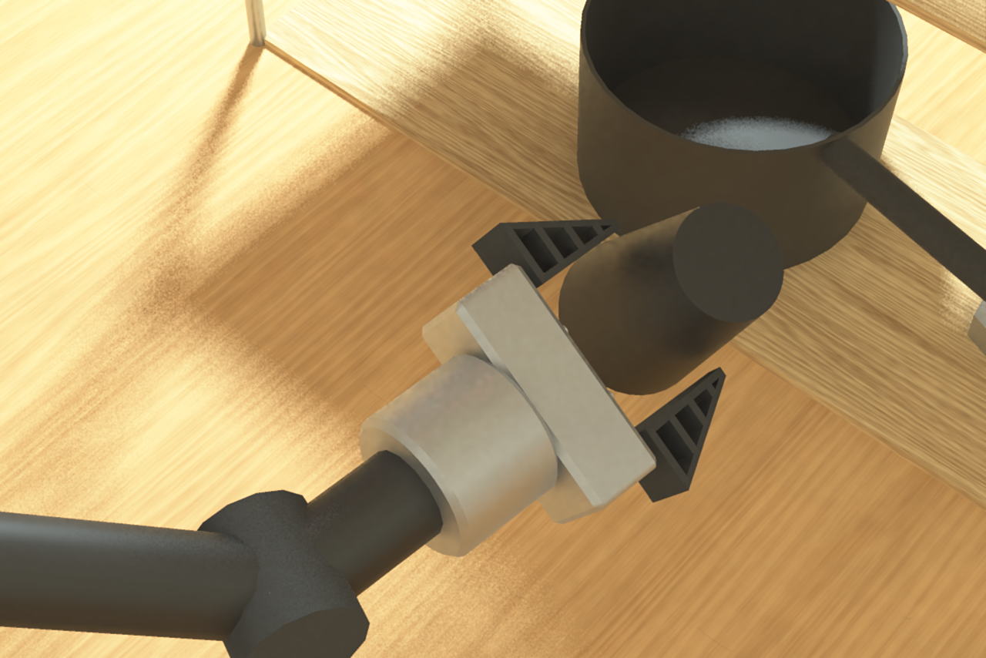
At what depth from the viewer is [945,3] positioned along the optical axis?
0.88 m

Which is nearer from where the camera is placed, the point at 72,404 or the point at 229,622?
the point at 229,622

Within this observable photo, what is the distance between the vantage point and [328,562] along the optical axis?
2.426 feet

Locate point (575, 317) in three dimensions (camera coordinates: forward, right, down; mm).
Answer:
(866, 38, -5)

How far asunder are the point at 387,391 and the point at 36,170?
0.972ft

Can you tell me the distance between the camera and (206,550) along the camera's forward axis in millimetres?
719

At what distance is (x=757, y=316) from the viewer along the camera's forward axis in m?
0.80

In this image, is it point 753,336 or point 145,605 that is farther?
point 753,336

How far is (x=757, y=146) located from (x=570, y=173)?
12.6 cm

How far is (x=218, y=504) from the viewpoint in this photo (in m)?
1.09

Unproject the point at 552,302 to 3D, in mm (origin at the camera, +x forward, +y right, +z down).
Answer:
(1177, 37, -17)

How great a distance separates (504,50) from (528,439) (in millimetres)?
586

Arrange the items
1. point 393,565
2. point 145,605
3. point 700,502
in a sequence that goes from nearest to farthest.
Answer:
point 145,605 < point 393,565 < point 700,502

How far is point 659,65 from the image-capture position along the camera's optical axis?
129.0 centimetres

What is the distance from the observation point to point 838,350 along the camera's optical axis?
114.8 cm

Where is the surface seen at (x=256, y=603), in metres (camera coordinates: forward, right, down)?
(0.720, -0.090, 0.105)

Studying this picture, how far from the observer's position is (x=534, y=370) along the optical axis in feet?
2.58

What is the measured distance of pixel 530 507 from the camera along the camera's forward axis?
3.562 feet

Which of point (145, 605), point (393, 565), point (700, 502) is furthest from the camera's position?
point (700, 502)

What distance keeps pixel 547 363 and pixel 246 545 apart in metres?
0.15

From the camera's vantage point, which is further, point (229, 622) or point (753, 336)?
point (753, 336)

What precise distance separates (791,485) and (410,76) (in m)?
0.40

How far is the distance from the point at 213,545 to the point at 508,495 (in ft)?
0.41
